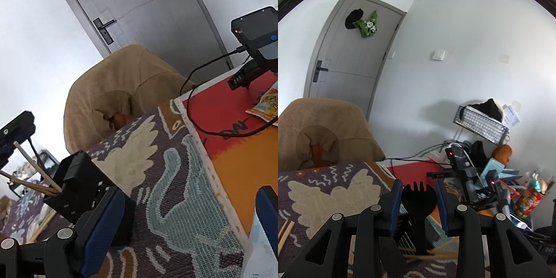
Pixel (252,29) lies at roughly 27.1cm from the camera.
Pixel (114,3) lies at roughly 141.4cm from the camera.
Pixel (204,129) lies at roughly 37.1cm from the camera.
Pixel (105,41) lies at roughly 157.0cm from the camera.
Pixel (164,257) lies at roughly 23.0cm from the camera.
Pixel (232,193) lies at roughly 24.2cm from the camera.
